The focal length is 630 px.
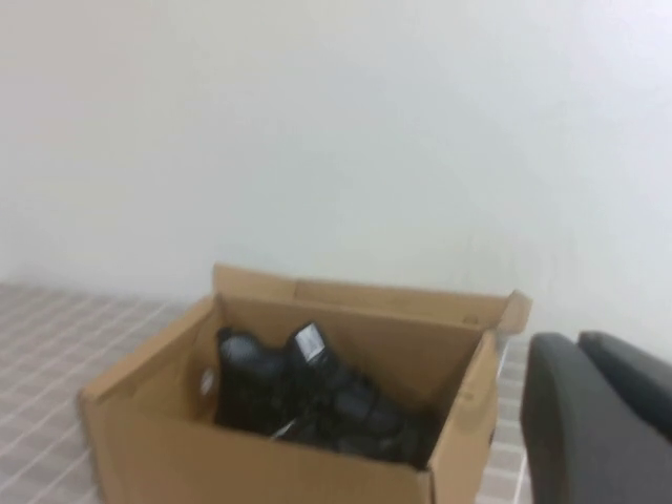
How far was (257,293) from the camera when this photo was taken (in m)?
0.78

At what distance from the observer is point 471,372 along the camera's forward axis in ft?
1.74

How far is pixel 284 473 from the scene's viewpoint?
49.5cm

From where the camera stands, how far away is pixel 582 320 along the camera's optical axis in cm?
77.2

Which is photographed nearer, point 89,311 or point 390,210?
point 390,210

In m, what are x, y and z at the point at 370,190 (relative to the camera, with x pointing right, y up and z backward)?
(0.055, 0.088, -0.811)

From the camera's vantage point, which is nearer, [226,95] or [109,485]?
[109,485]

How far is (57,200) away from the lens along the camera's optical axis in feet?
3.41

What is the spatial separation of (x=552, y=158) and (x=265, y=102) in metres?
0.36

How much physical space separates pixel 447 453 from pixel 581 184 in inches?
15.35

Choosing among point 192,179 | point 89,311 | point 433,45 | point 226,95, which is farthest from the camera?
point 89,311

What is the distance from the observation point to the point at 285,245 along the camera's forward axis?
89.8cm

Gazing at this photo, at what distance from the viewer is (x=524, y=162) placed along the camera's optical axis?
72.4 cm

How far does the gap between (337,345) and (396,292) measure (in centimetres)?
16.7

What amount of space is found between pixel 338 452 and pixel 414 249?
31.2cm

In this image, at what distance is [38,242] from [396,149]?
67.1 cm

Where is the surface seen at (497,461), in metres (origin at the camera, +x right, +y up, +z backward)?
(0.165, -0.197, -0.617)

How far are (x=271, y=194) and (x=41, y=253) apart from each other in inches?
18.98

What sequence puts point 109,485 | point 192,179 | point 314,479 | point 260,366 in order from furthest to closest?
1. point 192,179
2. point 260,366
3. point 109,485
4. point 314,479

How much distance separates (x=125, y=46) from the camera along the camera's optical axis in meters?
0.87

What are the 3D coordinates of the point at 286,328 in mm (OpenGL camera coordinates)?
(-45, -76, -689)

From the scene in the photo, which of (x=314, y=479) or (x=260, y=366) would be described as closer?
(x=314, y=479)

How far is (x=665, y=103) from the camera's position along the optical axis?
25.61 inches
